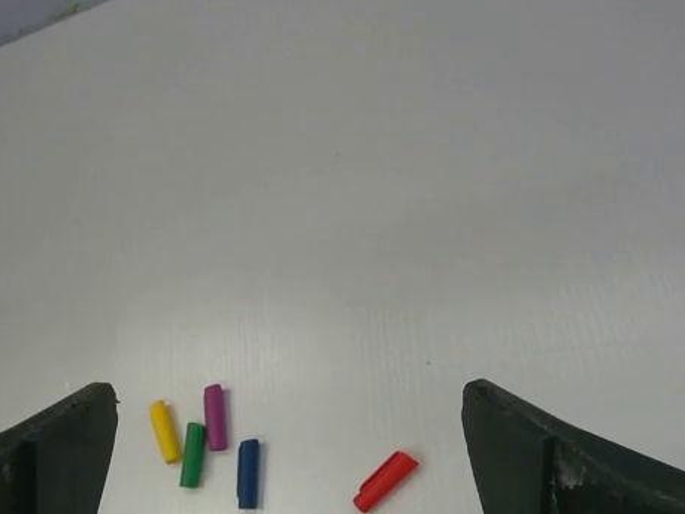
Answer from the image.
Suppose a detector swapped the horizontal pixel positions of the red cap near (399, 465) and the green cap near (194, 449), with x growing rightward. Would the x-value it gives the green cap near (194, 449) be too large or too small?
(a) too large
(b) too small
a
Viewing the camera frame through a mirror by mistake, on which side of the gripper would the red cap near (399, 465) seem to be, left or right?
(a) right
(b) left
b
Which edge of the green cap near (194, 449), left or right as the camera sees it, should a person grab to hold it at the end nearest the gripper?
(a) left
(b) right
b
